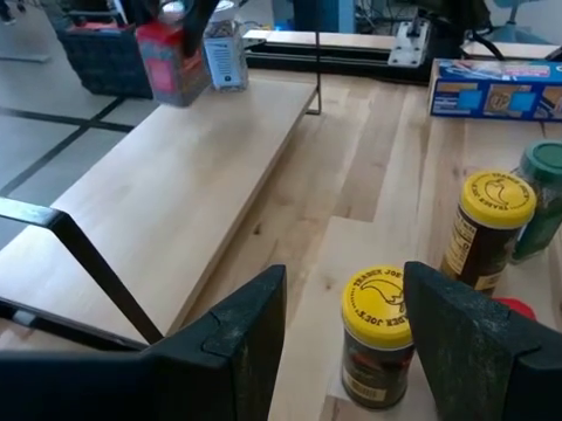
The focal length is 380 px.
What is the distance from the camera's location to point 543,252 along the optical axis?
34.4cm

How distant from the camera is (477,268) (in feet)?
0.93

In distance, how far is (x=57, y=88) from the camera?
9.667 ft

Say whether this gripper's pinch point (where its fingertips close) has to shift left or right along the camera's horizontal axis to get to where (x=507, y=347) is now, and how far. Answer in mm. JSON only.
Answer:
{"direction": "right", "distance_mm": 18}

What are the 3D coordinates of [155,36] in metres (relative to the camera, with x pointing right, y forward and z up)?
(-0.126, 0.392, 0.175)

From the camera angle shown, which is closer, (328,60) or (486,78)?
(486,78)

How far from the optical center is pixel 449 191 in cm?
41.9

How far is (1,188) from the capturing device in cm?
208.6

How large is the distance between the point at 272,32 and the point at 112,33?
2088 millimetres

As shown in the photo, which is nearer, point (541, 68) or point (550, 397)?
point (550, 397)

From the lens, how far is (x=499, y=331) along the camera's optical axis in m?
0.06

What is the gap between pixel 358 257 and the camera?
0.37m

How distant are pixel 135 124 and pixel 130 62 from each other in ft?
1.52

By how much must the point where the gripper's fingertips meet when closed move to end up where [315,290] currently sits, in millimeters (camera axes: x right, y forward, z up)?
(14, 237, -53)

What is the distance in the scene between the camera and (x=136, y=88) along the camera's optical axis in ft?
8.88

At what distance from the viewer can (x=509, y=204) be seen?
0.25m

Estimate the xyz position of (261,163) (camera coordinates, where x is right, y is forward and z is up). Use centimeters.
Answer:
(-2.0, 41.9, 5.2)

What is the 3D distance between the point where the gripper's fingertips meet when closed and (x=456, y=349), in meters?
0.04

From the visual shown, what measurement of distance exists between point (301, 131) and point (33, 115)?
2767 mm

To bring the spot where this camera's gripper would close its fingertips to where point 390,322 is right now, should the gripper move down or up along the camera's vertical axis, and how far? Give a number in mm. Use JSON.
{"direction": "down", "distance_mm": 39}

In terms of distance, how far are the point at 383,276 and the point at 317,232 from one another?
0.598 ft

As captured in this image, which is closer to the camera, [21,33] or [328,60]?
[328,60]

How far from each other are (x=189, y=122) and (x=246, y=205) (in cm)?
18.0

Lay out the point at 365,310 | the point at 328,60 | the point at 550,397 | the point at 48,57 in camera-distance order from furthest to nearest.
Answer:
the point at 48,57 > the point at 328,60 > the point at 365,310 > the point at 550,397

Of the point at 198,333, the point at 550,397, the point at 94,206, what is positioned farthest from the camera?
the point at 94,206

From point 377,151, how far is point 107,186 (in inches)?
12.68

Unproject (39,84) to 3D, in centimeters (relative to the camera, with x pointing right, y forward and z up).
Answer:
(-184.6, 302.2, 96.4)
